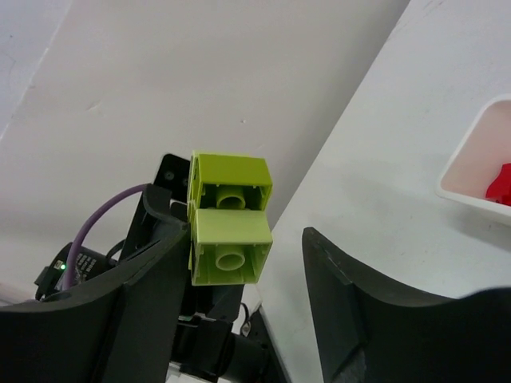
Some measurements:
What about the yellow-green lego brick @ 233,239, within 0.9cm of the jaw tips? No.
